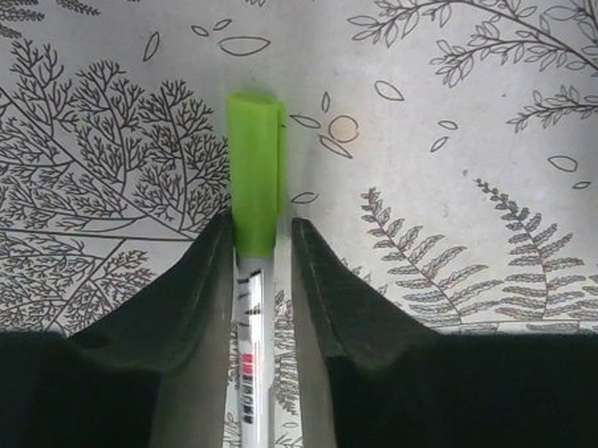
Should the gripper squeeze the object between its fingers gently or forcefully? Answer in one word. Gently
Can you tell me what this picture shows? Two dark gripper fingers are positioned on either side of a white pen-like object with a green cap, over a white surface printed with black leaf and branch drawings.
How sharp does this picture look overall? It is a little soft and grainy, with the dark fingers at the bottom looking blurry.
